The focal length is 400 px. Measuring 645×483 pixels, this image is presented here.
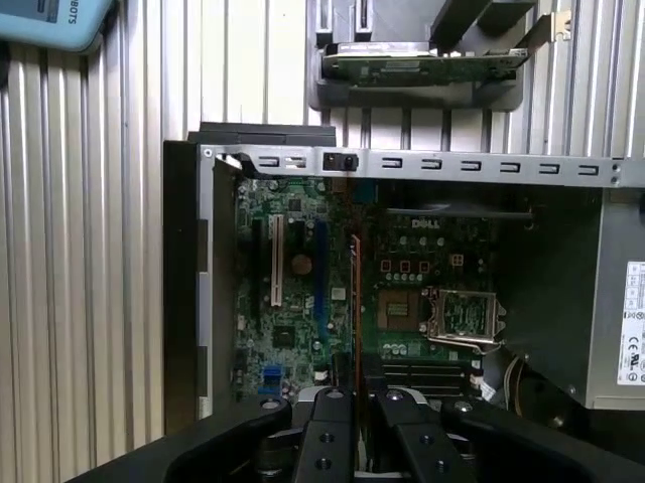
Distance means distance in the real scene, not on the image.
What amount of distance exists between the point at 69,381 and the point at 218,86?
0.34 metres

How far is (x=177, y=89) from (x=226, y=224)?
0.481ft

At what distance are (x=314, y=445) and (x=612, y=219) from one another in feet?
0.78

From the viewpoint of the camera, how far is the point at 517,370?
390 mm

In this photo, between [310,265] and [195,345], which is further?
[310,265]

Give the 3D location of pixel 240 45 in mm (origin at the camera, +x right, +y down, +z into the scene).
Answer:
(-80, -194, 383)

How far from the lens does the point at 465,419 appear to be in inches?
4.24

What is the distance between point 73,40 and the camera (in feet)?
1.16

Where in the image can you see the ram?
[356, 302]

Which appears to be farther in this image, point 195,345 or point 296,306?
point 296,306

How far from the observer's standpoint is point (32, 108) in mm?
391

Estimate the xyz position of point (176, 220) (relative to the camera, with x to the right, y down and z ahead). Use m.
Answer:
(-0.084, -0.014, 0.227)

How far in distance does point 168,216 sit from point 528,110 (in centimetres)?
34.9

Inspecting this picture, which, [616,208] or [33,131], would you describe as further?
[33,131]

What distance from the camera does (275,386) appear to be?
15.40 inches

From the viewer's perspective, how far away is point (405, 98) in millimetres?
382

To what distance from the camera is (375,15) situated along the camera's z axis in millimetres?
374

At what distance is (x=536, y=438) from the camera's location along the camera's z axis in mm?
96
